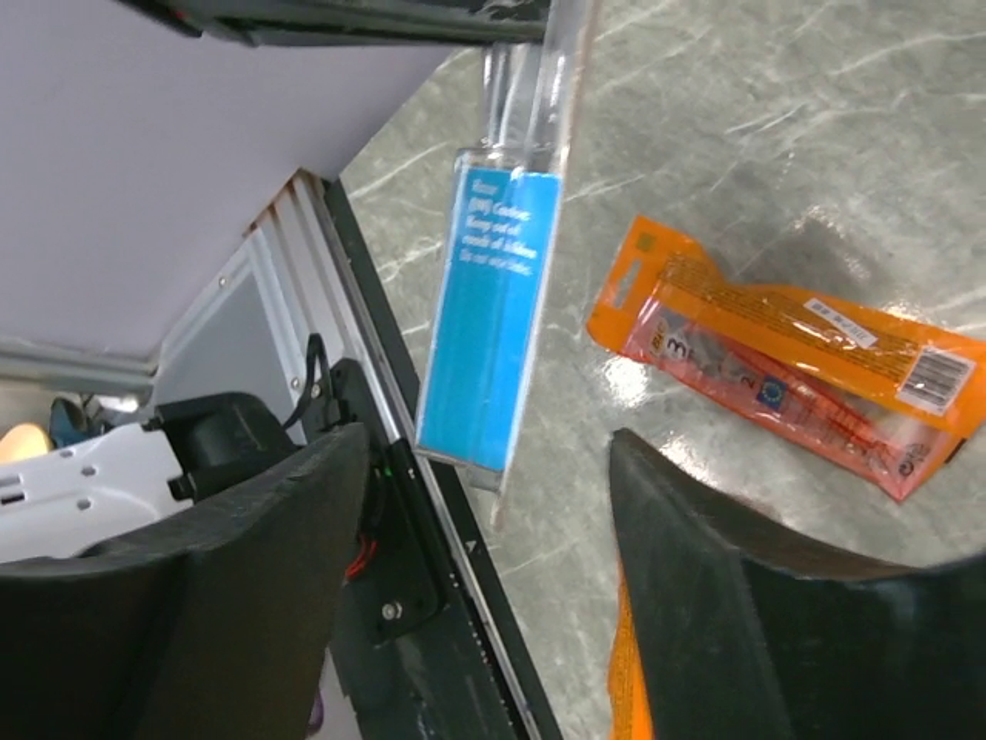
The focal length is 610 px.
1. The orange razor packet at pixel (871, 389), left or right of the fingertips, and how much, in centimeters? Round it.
16 cm right
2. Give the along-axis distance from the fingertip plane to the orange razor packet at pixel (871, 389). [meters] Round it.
about 0.08 m
